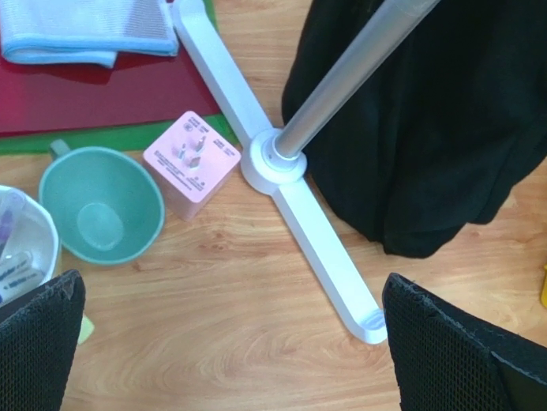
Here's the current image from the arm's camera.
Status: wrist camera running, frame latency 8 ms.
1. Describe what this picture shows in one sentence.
Two dark gripper fingers reach over a wooden surface with a teal cup, a pink cube-shaped plug adapter, a white stand with a pole, a black cloth, a folded light blue cloth and a white container of small items.
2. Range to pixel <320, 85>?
37.3 centimetres
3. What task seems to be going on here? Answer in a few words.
Unclear, perhaps tabletop object handling
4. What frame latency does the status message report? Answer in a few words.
8 ms
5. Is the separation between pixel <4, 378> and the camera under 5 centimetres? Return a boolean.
False
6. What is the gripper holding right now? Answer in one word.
Nothing
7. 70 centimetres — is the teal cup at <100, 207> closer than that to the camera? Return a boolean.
True
